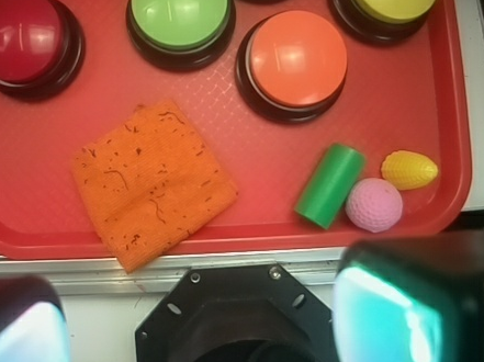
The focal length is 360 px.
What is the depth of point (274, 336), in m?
0.206
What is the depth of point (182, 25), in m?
0.263
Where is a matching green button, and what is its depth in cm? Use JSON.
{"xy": [180, 7], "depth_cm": 26.2}
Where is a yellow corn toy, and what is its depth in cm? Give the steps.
Location: (409, 169)
Endpoints: (388, 155), (428, 184)
Size in the image = sqrt((428 - 388)**2 + (184 - 155)**2) = 49 px
Real size ~ 3.9 cm
Depth = focal length * real size / size in the image = 360 * 3.9 / 49 = 28.7 cm
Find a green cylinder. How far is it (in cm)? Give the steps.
Location: (330, 184)
Endpoints: (310, 220), (351, 148)
Size in the image = sqrt((351 - 310)**2 + (220 - 148)**2) = 83 px
Real size ~ 6.2 cm
Depth = focal length * real size / size in the image = 360 * 6.2 / 83 = 26.9 cm
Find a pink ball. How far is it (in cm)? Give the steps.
Location: (375, 204)
Endpoints: (350, 192), (400, 217)
Size in the image = sqrt((400 - 350)**2 + (217 - 192)**2) = 56 px
Real size ~ 4.0 cm
Depth = focal length * real size / size in the image = 360 * 4.0 / 56 = 25.7 cm
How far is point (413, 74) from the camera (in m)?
0.301
